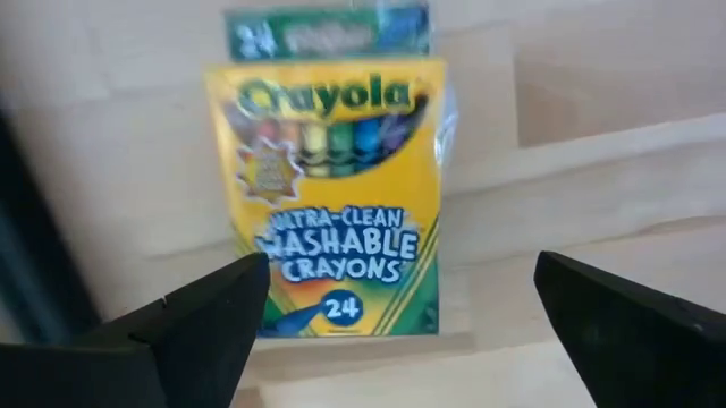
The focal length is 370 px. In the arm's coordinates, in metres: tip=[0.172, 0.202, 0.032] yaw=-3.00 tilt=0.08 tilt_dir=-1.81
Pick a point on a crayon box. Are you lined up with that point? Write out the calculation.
Crayon box: at (335, 194)
Spot straight below the gripper: (395, 254)
Error right in the picture ≈ -0.019 m
Error up in the picture ≈ 0.021 m
Picture right, in the arm's axes = (cos(yaw), sin(yaw)) = (cos(-3.00), sin(-3.00)) = (-0.990, -0.141)
Picture up, in the arm's axes = (-sin(yaw), cos(yaw)) = (0.141, -0.990)
Move = error right × picture right + error up × picture up = -0.019 × (-0.990, -0.141) + 0.021 × (0.141, -0.990) = (0.022, -0.018) m
New position = tip + move = (0.172, 0.202) + (0.022, -0.018) = (0.194, 0.184) m
Distance to move = √(0.022² + (-0.018)²) = 0.028 m
Lined up (within 0.02 m)? 0.028 ≥ 0.02, so no
